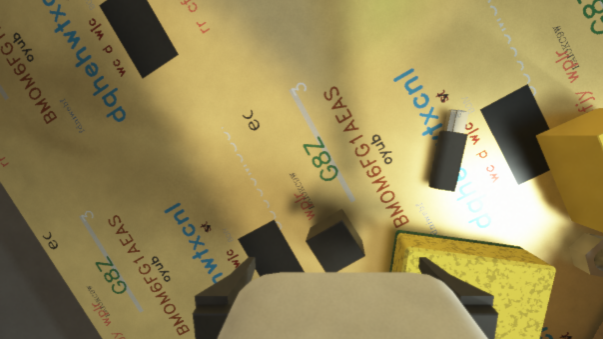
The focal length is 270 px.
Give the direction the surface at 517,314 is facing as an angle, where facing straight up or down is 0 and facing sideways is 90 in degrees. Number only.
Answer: 0
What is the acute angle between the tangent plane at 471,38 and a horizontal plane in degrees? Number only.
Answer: 0
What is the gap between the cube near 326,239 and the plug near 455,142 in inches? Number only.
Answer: 2.5
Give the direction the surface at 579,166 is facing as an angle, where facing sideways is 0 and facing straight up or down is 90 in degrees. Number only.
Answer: 0
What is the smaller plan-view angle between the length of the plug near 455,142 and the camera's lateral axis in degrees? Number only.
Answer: 82
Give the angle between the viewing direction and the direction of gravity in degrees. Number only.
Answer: 11
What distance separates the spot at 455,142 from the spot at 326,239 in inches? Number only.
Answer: 4.3
